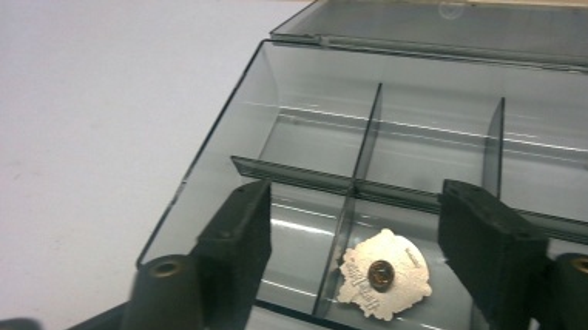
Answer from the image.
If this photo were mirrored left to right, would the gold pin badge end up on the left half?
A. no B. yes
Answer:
B. yes
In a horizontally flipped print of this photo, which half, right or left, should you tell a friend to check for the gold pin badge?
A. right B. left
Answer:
B. left
